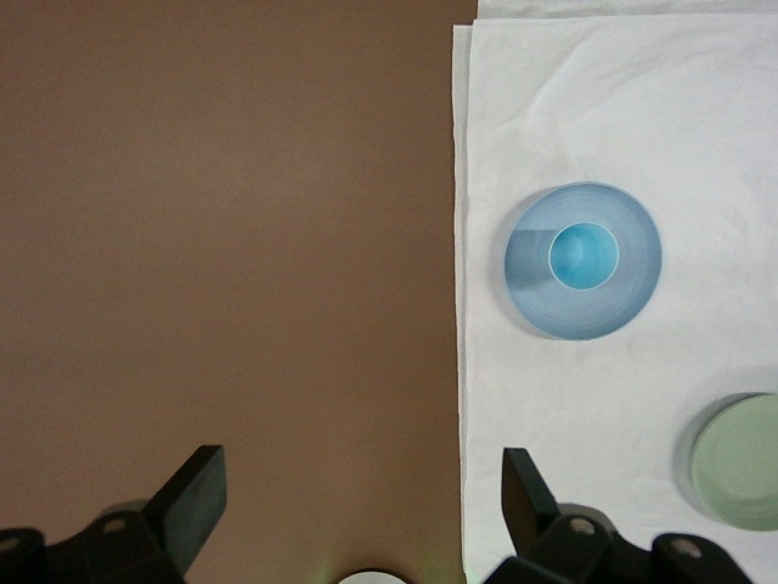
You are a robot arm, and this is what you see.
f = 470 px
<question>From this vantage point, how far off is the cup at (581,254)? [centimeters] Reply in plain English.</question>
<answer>Measured from the camera, the cup at (581,254) is 59.9 centimeters away.</answer>
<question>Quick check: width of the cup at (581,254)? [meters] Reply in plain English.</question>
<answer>The cup at (581,254) is approximately 0.086 meters in width.</answer>
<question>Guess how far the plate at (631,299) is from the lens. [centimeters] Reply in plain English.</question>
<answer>From the viewpoint of this photo, the plate at (631,299) is 61.0 centimeters away.</answer>
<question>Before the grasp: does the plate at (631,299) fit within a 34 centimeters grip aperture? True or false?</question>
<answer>true</answer>
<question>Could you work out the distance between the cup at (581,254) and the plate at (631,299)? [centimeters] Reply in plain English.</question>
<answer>A string stretched from the cup at (581,254) to the plate at (631,299) would measure 9.1 centimeters.</answer>
